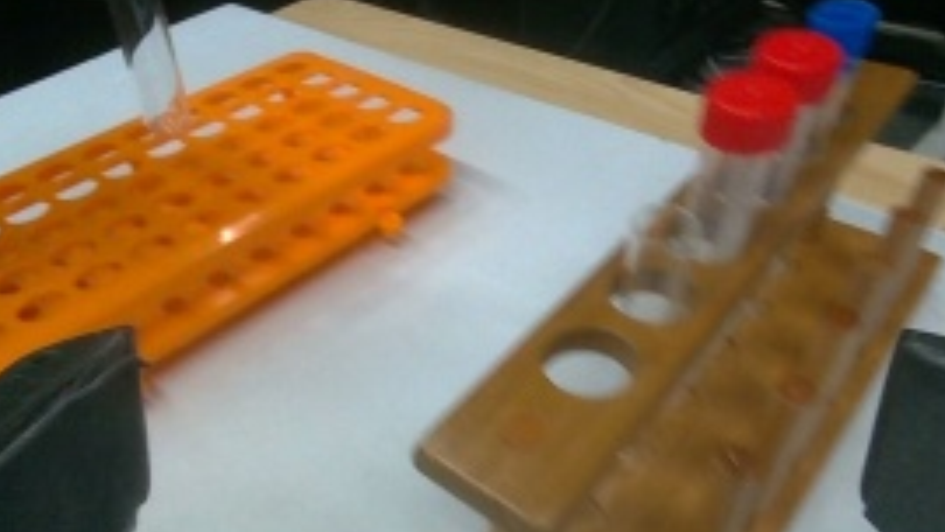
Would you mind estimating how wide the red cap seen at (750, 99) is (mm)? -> 19 millimetres
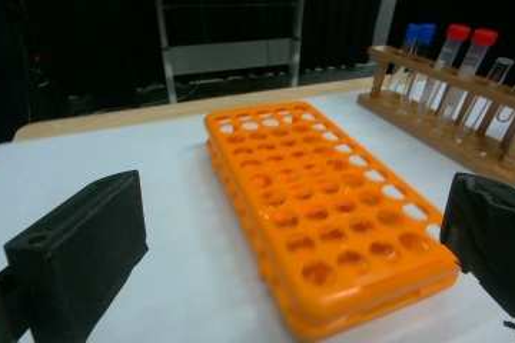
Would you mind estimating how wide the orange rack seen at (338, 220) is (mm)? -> 127 millimetres
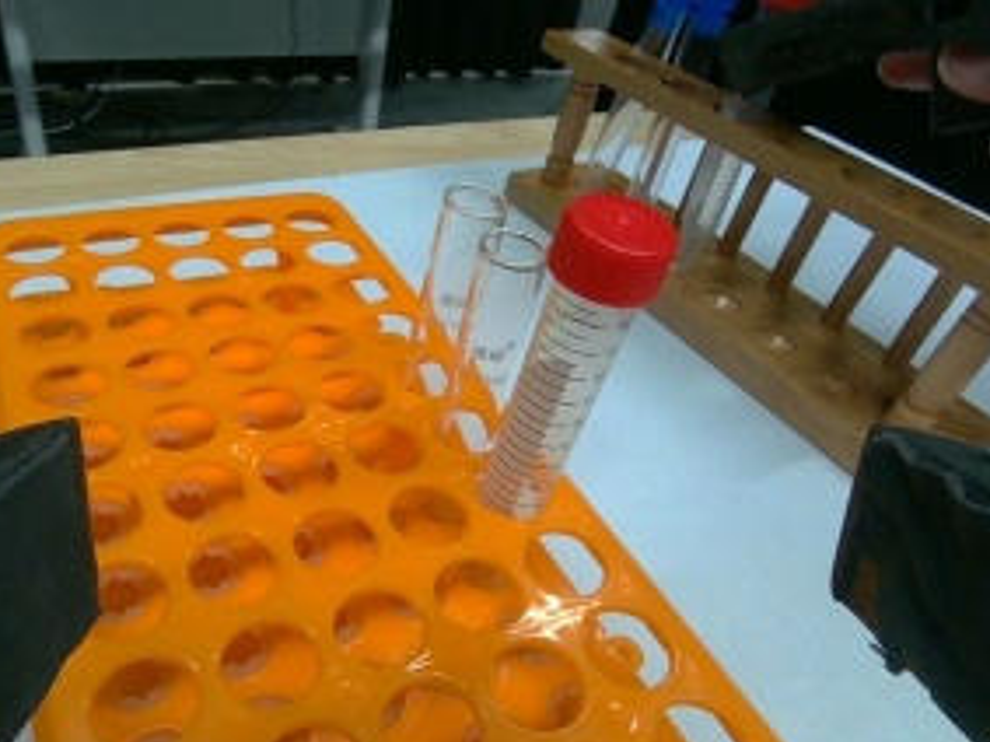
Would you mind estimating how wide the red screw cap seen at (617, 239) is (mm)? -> 20 millimetres
